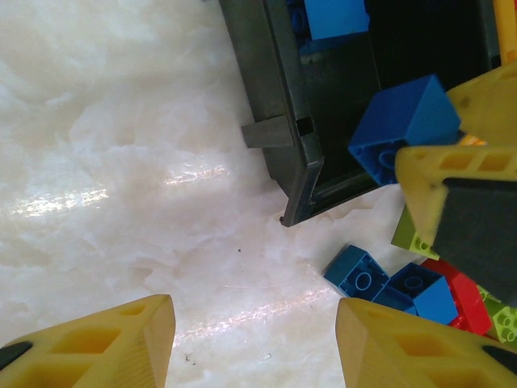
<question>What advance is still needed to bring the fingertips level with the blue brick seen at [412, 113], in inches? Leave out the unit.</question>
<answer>2.7</answer>
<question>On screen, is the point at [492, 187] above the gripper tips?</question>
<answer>yes</answer>
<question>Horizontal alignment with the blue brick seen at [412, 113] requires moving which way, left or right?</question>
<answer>right</answer>
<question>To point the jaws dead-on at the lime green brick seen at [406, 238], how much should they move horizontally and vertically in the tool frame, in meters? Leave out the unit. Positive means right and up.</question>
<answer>0.116, -0.064</answer>
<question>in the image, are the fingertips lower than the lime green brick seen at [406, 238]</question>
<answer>yes</answer>
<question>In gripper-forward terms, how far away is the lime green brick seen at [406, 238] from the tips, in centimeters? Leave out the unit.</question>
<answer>13.6</answer>
